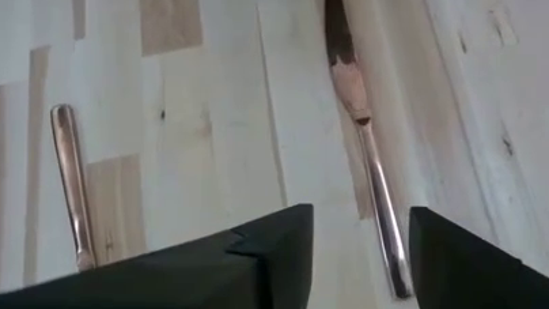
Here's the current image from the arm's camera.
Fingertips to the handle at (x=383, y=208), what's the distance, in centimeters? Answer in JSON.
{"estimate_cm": 17.1}

